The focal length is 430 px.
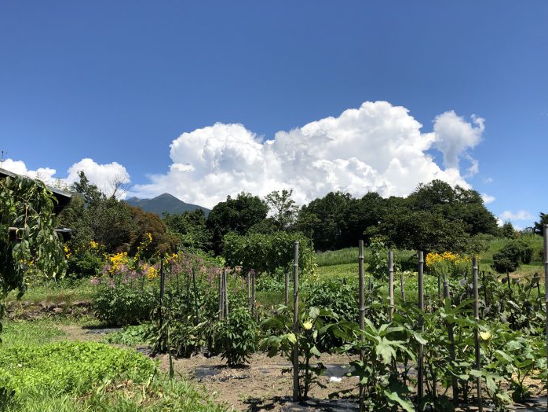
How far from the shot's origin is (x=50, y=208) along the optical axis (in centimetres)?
358

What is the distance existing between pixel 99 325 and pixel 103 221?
41.2 feet

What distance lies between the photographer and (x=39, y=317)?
1197 centimetres

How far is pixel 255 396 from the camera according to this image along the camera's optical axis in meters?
4.60

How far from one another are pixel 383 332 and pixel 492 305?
9.86 feet

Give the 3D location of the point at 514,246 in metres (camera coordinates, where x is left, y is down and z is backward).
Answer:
(-12.89, 2.17, -23.07)

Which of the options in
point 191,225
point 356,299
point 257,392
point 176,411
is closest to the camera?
point 176,411

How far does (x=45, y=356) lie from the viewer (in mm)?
6023

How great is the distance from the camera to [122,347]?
24.6ft

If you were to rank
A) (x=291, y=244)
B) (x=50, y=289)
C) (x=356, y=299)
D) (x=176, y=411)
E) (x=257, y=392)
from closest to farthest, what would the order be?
1. (x=176, y=411)
2. (x=257, y=392)
3. (x=356, y=299)
4. (x=50, y=289)
5. (x=291, y=244)

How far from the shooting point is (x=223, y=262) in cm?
1847

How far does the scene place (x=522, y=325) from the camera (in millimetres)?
5695

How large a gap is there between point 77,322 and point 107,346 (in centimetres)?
555

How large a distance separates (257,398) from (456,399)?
1953 millimetres

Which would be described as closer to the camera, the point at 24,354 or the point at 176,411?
the point at 176,411

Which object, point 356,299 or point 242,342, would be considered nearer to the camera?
point 242,342

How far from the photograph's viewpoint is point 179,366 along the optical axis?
6299 millimetres

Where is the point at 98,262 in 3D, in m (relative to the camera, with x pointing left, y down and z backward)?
(6.82, 2.18, -16.68)

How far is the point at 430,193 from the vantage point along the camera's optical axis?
57404mm

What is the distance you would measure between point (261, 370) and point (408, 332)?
2.99 m

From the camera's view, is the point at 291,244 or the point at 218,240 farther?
the point at 218,240

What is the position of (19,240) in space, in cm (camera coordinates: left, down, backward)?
(202, 28, -340)

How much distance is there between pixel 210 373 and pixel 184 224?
33705 mm
